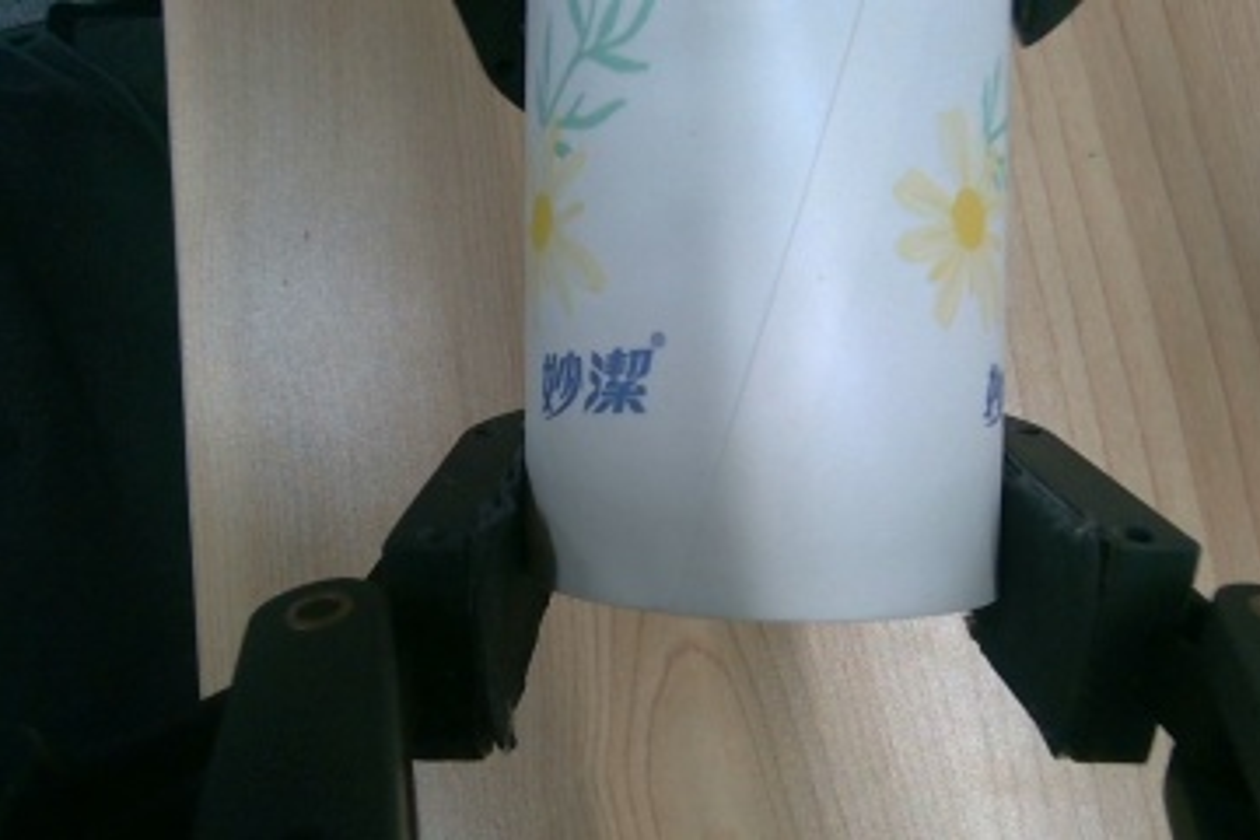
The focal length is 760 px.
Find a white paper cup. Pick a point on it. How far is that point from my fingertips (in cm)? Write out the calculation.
Where the fingertips would meet: pixel (741, 463), depth ≈ 11.2 cm
White paper cup: pixel (768, 232), depth ≈ 5.9 cm
Ahead = object depth - fingertip depth = 5.9 - 11.2 = -5.3 cm
Right of the fingertips ≈ -0.2 cm
Down from the fingertips ≈ -2.1 cm
Straight-line distance = sqrt(ahead^2 + right^2 + down^2) = sqrt((-5.3)^2 + (-0.2)^2 + (-2.1)^2) = 5.7 cm
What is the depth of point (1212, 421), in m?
0.162
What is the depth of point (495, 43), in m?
0.082
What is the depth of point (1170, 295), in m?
0.166
